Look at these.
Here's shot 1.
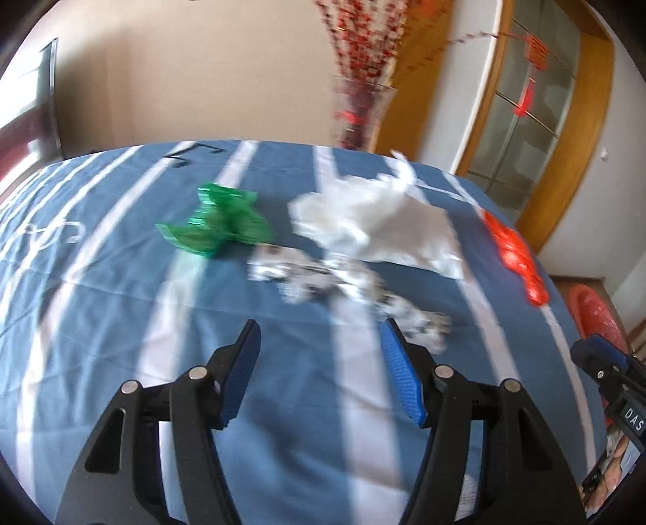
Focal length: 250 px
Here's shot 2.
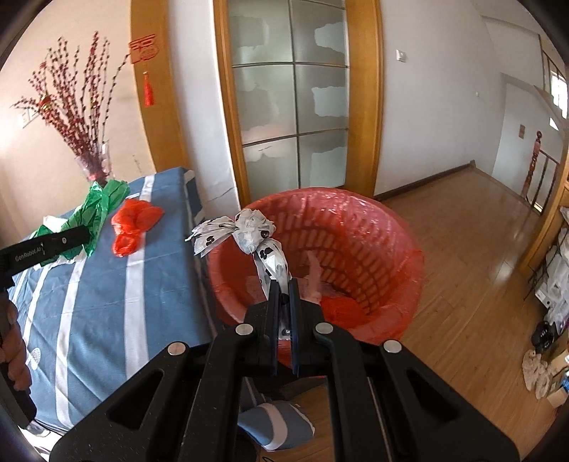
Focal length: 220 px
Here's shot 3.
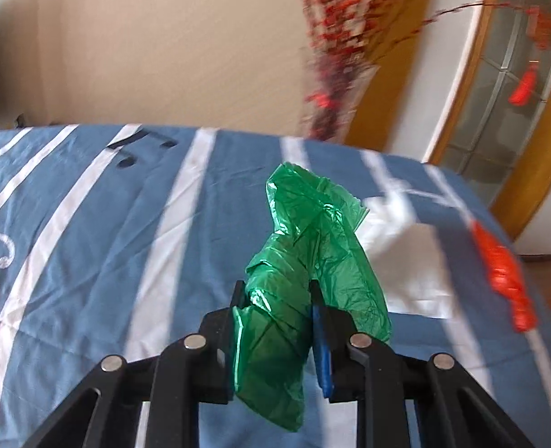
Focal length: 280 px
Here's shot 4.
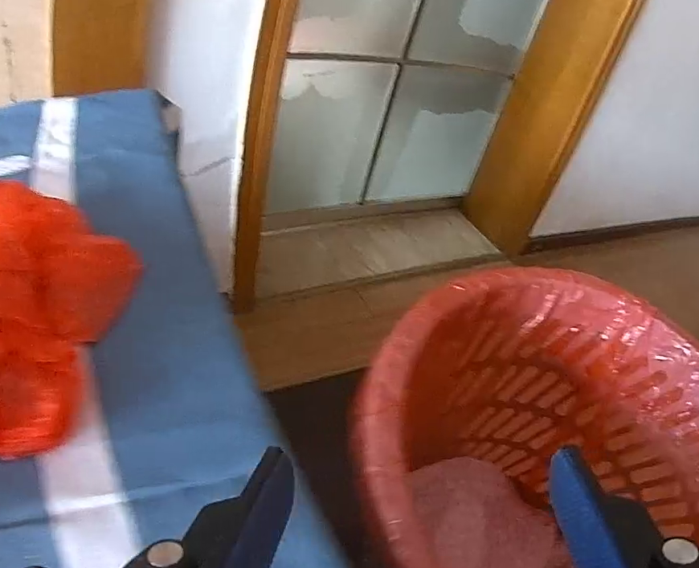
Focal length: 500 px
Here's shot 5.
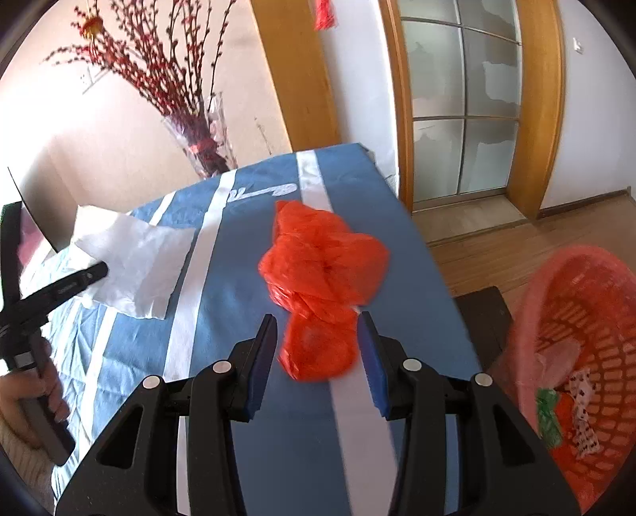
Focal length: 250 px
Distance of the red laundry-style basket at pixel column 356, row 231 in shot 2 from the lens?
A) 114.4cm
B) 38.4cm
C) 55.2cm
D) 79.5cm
B) 38.4cm
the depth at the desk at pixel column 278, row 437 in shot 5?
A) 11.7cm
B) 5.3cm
A) 11.7cm
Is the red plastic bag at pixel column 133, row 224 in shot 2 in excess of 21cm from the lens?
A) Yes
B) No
A) Yes
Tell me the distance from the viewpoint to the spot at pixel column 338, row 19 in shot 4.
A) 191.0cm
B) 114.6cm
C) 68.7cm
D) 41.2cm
B) 114.6cm
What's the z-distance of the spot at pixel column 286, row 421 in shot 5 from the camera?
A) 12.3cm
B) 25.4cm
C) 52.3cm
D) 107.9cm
A) 12.3cm
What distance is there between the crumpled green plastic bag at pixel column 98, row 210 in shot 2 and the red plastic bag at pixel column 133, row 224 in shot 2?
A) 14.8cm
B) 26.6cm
A) 14.8cm
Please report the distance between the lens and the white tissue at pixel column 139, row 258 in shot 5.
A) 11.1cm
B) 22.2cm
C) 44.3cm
B) 22.2cm
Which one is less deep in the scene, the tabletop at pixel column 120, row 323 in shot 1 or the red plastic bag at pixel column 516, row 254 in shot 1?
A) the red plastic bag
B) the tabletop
B) the tabletop
